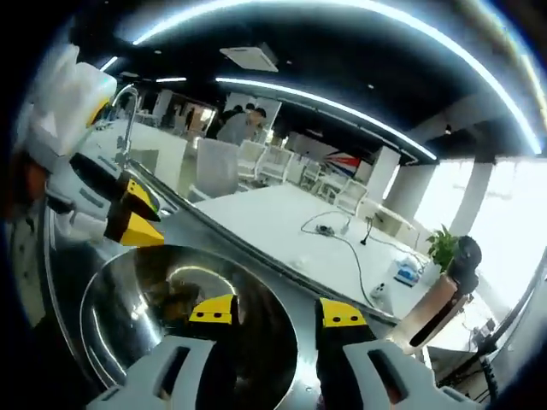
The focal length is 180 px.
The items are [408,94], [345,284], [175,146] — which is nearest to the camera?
[345,284]

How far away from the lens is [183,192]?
2313mm

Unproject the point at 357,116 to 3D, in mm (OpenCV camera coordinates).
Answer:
(1901, -2390, 3833)

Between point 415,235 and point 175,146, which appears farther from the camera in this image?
point 415,235

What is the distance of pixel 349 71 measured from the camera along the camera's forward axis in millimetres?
2268

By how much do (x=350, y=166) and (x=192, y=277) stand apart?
589.5cm

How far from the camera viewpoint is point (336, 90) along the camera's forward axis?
3.155 meters

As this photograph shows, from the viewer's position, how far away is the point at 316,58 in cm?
225.2

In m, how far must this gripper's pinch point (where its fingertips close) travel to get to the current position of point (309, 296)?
0.234

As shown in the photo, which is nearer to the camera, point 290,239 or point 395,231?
point 290,239

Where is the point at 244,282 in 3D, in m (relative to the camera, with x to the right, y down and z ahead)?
(-0.037, 0.070, 0.167)

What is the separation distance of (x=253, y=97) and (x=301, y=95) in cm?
131.4

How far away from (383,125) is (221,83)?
450.7 cm

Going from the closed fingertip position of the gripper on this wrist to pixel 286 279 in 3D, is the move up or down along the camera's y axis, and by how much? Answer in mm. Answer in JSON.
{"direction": "down", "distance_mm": 85}

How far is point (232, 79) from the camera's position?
12.532ft

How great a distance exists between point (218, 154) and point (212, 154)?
6.6 cm

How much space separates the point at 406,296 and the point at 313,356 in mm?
550

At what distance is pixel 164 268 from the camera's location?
0.498 feet

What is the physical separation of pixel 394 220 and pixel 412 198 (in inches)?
57.77

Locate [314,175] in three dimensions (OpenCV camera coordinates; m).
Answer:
(1.027, -1.152, 5.701)

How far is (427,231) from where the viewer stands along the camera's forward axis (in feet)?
9.931

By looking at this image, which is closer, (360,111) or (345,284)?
(345,284)

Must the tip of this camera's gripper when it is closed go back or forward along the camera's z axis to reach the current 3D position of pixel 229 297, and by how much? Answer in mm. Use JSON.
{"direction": "back", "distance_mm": 39}

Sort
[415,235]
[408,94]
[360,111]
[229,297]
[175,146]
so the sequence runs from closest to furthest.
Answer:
[229,297]
[175,146]
[408,94]
[415,235]
[360,111]

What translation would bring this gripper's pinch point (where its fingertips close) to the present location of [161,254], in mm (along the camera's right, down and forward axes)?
(-139, -10, 30)

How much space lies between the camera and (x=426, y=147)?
11.015ft

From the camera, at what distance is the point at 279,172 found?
10.156ft
